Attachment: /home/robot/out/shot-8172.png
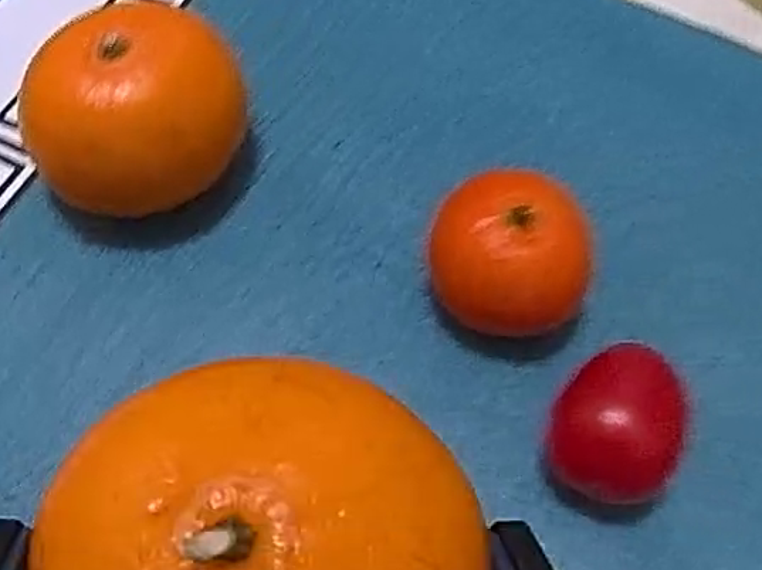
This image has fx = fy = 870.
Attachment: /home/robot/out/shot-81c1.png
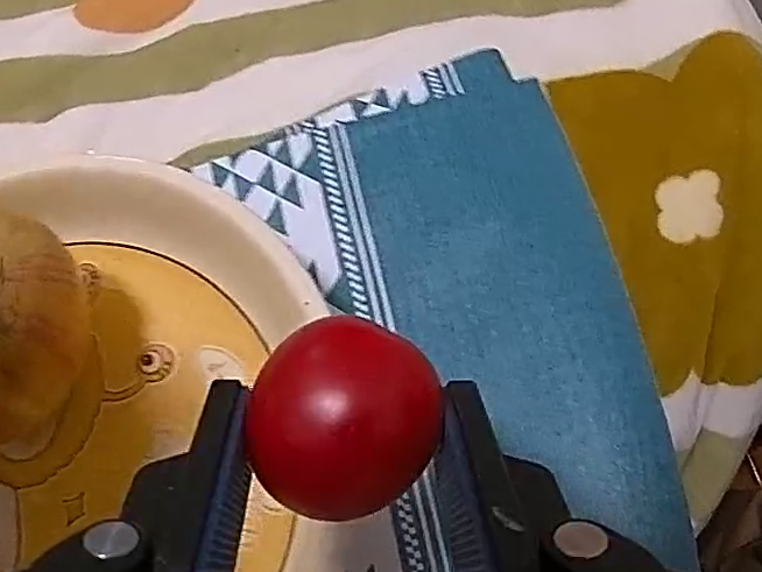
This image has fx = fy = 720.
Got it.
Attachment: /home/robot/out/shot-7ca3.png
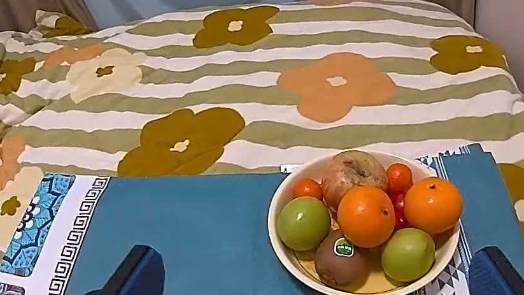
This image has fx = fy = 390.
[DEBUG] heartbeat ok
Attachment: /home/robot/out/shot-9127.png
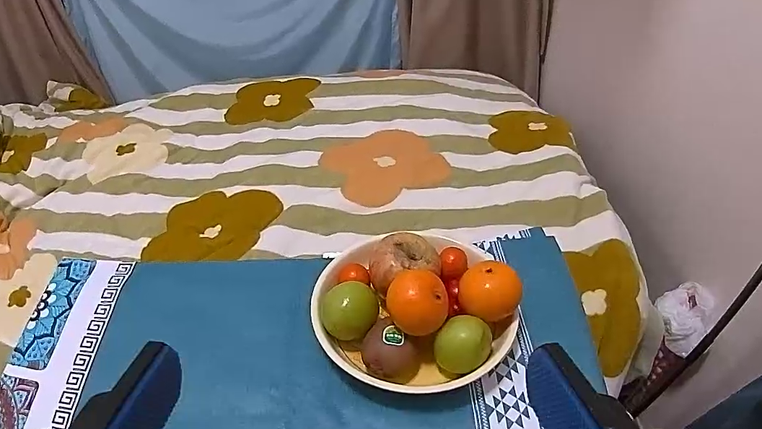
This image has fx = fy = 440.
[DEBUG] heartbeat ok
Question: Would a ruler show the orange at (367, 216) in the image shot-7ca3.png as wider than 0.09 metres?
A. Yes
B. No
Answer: B

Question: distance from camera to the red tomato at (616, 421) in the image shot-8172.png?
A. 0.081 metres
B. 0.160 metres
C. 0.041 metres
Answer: B

